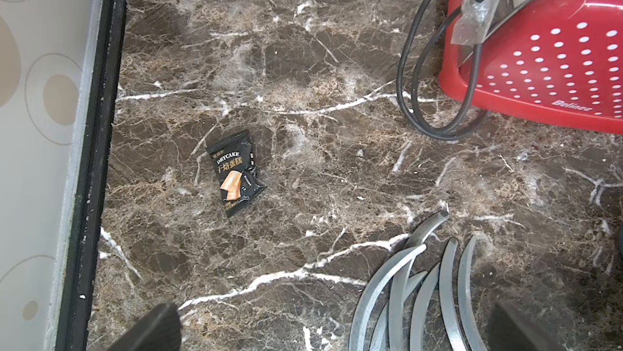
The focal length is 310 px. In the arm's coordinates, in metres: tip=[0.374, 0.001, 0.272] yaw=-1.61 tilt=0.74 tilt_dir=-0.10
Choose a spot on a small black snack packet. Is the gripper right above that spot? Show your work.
Small black snack packet: pixel (231, 153)
Where the gripper would land: (321, 259)
Error right in the picture: about -0.102 m
Error up in the picture: about 0.106 m
Picture right, in the arm's axes = (cos(yaw), sin(yaw)) = (cos(-1.61), sin(-1.61)) = (-0.039, -0.999)
Picture up, in the arm's axes = (-sin(yaw), cos(yaw)) = (0.999, -0.039)
Move = error right * picture right + error up * picture up = -0.102 * (-0.039, -0.999) + 0.106 * (0.999, -0.039) = (0.110, 0.098) m
Goal = tip + move = (0.374, 0.001) + (0.110, 0.098) = (0.484, 0.099) m
Distance to move = sqrt(0.110^2 + 0.098^2) = 0.147 m
Lined up (within 0.02 m)? 0.147 >= 0.02, so no
